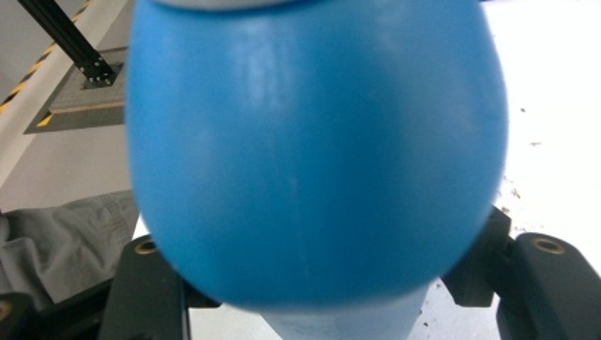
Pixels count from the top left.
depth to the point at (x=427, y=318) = 16 centimeters
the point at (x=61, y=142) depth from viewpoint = 133 centimeters
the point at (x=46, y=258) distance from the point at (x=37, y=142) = 139 centimeters
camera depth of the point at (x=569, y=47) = 25 centimeters
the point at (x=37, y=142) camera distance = 135 centimeters
